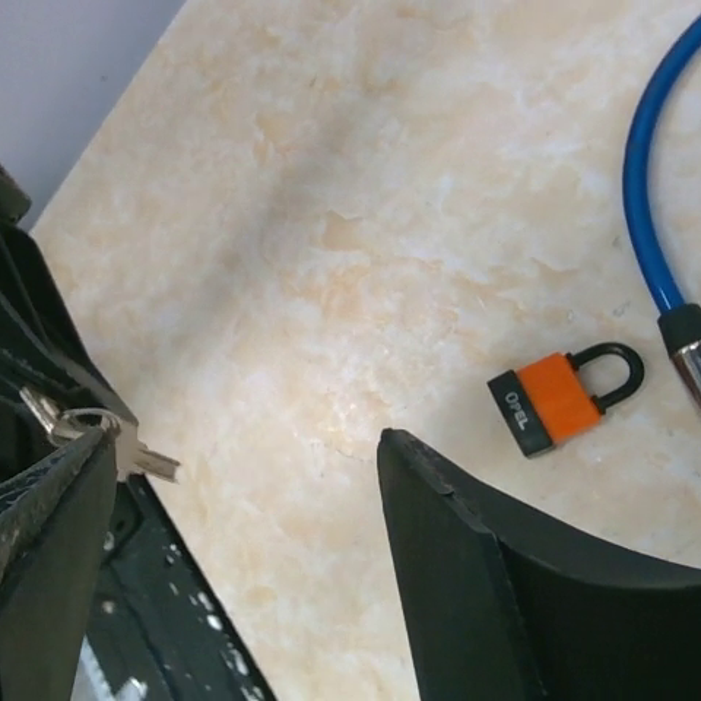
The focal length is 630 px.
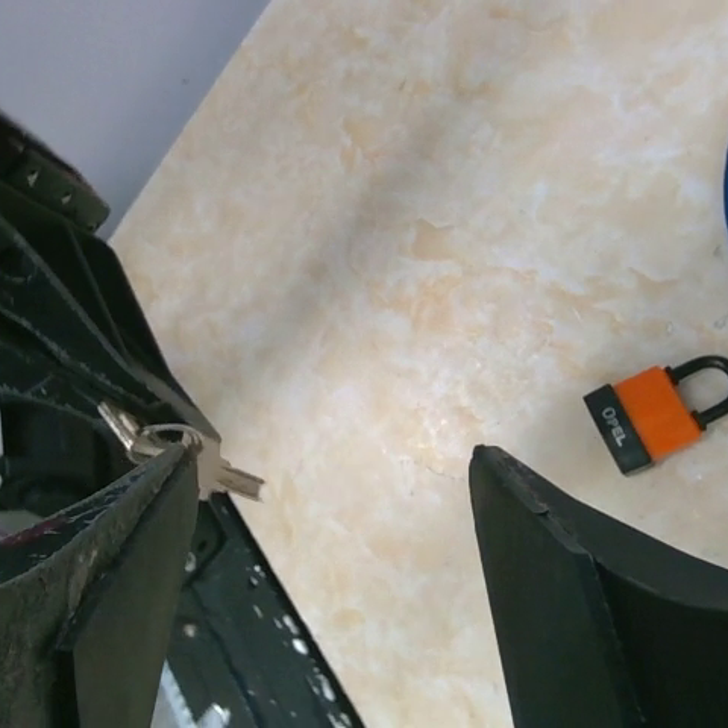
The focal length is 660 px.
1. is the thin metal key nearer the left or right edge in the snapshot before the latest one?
left
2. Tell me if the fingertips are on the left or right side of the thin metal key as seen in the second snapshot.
right
